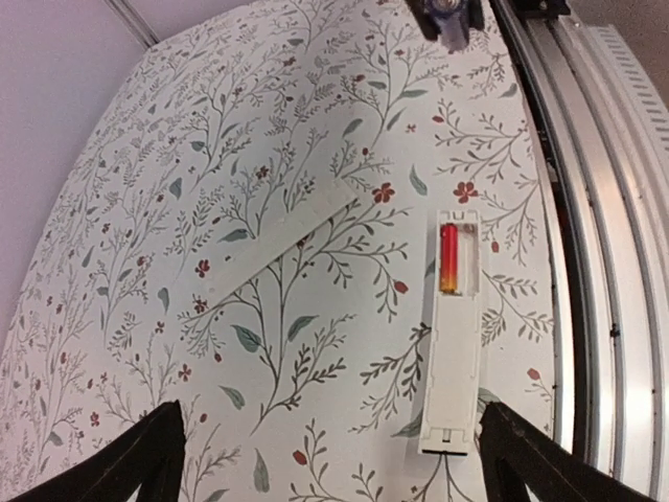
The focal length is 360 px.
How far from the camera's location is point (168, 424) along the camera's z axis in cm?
8.4

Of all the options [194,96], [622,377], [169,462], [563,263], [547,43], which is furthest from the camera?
[194,96]

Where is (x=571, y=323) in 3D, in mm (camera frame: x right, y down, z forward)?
(151, 49, 187)

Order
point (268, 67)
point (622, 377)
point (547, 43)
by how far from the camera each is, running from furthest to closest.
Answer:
point (268, 67), point (547, 43), point (622, 377)

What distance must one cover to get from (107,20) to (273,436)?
2.837ft

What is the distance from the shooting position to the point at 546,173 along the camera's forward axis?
0.23 metres

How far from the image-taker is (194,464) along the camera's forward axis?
0.22 meters

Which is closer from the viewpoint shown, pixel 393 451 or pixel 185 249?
pixel 393 451

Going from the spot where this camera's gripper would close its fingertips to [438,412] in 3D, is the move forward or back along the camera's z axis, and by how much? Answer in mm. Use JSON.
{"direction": "forward", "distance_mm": 76}

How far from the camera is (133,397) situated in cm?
26.8

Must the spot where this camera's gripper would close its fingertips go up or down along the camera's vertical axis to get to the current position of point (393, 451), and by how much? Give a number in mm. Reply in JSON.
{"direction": "down", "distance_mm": 72}

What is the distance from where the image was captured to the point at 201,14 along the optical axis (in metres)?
0.64

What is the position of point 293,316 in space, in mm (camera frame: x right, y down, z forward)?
(-28, 50, 252)

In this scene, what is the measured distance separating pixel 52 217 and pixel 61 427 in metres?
0.37

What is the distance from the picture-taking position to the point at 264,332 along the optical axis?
25.4 centimetres

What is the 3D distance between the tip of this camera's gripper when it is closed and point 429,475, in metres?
0.13

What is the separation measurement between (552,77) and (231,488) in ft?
1.43

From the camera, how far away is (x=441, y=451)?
161mm

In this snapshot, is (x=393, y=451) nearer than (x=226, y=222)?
Yes

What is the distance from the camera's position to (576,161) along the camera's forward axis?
0.23m

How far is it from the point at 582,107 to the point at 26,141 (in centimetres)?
78.4

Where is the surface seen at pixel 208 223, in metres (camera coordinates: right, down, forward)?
(-0.116, -0.021, 0.324)

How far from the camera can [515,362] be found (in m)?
0.19

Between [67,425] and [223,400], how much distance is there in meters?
0.23

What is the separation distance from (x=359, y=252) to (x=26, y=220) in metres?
0.58

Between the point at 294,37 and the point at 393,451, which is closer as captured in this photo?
the point at 393,451

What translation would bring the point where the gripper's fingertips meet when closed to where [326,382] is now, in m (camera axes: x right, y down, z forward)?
(-0.004, 0.037, 0.129)
